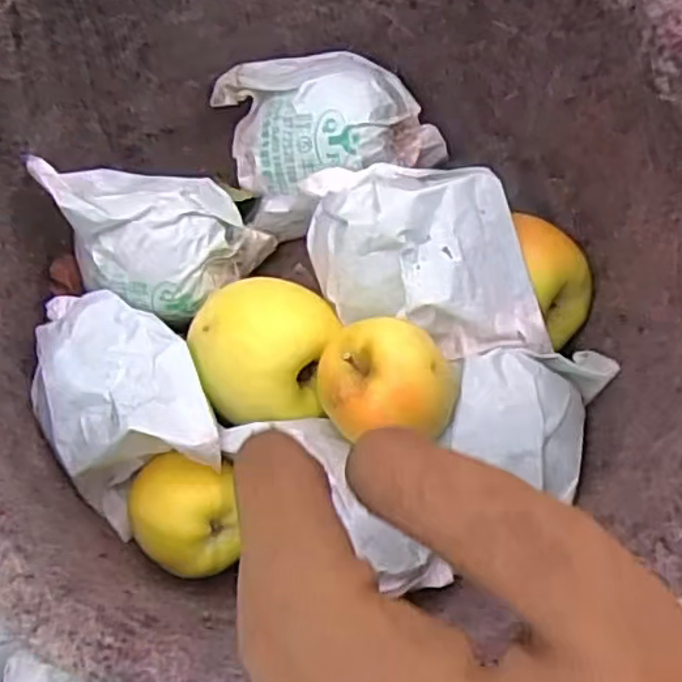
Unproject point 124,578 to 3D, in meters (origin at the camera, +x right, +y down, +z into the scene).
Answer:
(-0.102, 0.112, 0.361)

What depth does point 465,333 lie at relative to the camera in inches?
15.62

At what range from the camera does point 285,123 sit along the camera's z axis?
0.444m

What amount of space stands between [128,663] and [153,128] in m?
0.341

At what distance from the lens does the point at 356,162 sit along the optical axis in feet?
1.443

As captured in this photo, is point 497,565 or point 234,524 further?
point 234,524

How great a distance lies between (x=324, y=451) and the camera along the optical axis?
0.373 m

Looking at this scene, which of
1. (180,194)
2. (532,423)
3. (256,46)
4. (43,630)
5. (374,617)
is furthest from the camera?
(256,46)

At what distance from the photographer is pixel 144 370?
38.4 centimetres

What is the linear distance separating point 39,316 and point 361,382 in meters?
0.200

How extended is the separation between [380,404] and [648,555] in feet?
0.435

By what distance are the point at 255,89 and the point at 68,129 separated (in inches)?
4.46

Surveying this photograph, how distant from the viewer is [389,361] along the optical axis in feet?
1.158

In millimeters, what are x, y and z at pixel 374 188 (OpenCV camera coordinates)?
(17, -80, 402)

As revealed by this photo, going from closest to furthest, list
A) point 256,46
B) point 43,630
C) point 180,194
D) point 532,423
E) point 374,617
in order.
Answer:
point 374,617
point 43,630
point 532,423
point 180,194
point 256,46

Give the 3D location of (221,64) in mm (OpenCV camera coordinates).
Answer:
(-75, -173, 477)

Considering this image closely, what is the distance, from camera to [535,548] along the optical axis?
16.9cm

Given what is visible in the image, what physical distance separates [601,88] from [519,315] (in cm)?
12.0

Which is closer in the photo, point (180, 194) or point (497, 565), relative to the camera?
point (497, 565)

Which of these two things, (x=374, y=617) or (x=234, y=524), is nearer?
(x=374, y=617)

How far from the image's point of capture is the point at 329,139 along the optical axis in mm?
436

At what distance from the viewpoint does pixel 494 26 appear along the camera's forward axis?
1.404 ft

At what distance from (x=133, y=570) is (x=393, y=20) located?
340 mm
